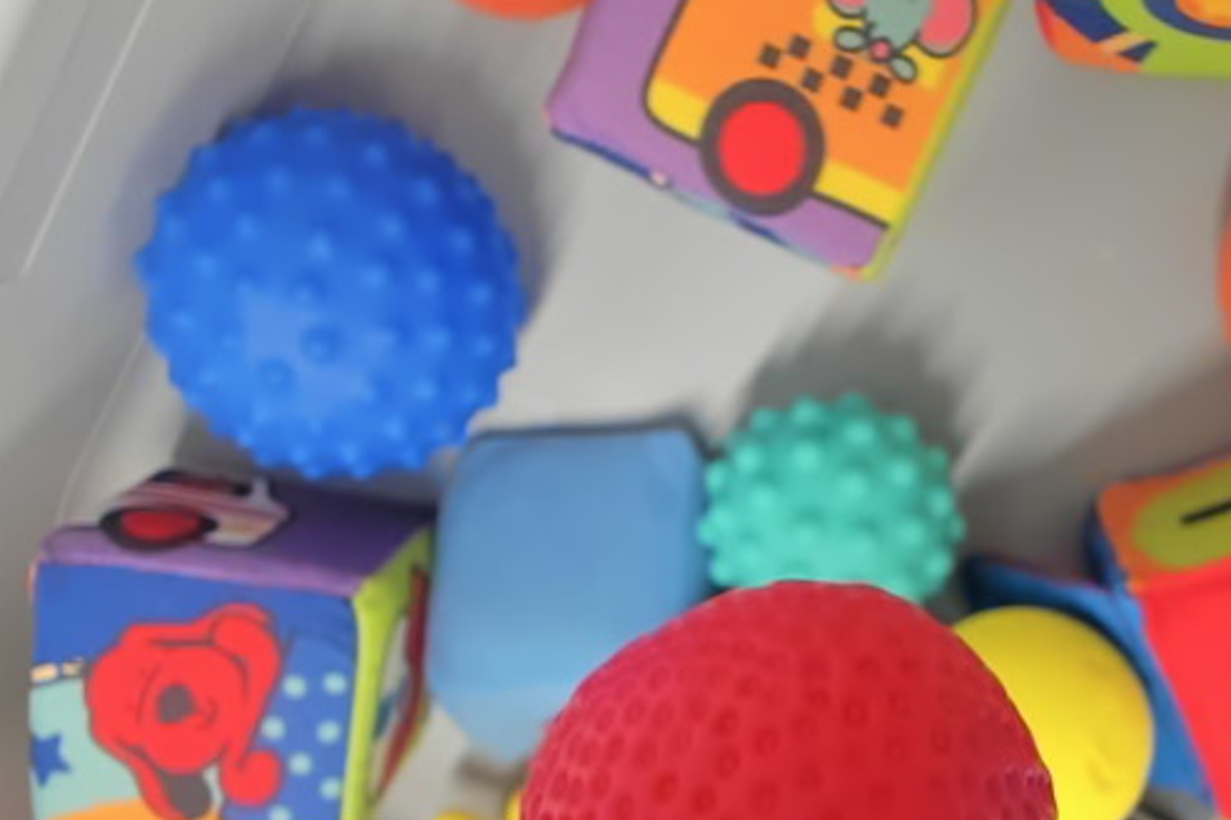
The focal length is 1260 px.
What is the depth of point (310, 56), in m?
0.32
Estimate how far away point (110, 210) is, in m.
0.28
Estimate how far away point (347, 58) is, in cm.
32.0
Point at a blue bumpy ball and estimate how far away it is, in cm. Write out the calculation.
Location: (327, 267)
Edge pixels: (227, 435), (437, 150)
Size in the image = √((437 - 227)² + (435 - 150)²) = 354 px
Actual size ≈ 8.0 cm
Depth = focal length × actual size / size in the image = 1260 × 8.0 / 354 = 28.5 cm
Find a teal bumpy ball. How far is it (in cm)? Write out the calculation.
Location: (833, 492)
Edge pixels: (709, 485), (955, 502)
Size in the image = √((955 - 709)² + (502 - 485)²) = 247 px
Actual size ≈ 6.3 cm
Depth = focal length × actual size / size in the image = 1260 × 6.3 / 247 = 32.1 cm
